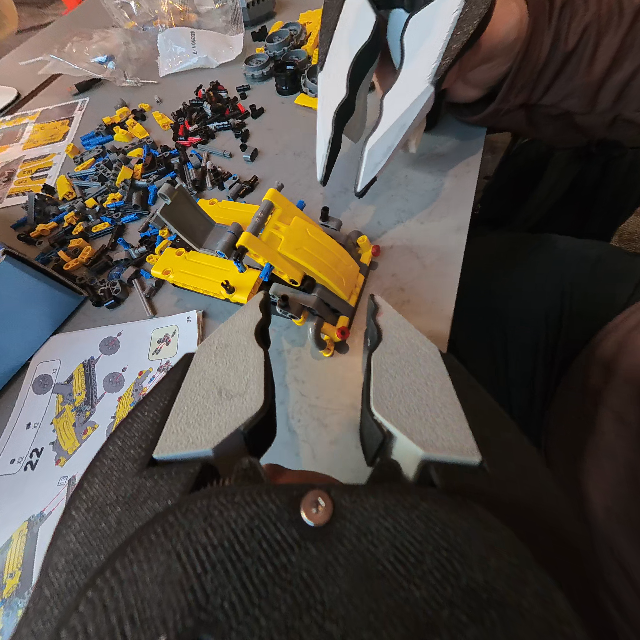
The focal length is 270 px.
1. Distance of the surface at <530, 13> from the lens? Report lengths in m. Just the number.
0.186
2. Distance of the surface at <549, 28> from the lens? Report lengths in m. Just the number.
0.190
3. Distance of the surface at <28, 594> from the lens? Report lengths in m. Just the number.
0.127
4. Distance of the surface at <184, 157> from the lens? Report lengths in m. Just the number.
0.265
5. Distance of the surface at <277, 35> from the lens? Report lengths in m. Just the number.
0.322
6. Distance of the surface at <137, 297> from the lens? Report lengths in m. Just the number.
0.208
